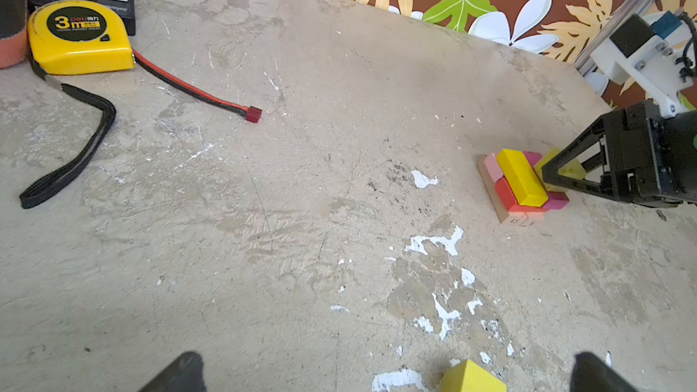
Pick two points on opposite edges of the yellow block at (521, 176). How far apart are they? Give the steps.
Real size: about 6.1 cm
Edge pixels: (508, 149), (536, 207)
Apparent size = sqrt((536 - 508)^2 + (207 - 149)^2) = 64 px
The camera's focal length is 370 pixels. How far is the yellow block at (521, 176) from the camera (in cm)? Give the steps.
Distance = focal length * real size / apparent size = 370 * 6.1 / 64 = 35.3 cm
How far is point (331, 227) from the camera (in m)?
0.29
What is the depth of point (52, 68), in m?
0.26
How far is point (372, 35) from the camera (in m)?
0.51
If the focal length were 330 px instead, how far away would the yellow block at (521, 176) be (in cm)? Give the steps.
Distance = focal length * real size / apparent size = 330 * 6.1 / 64 = 31.5 cm
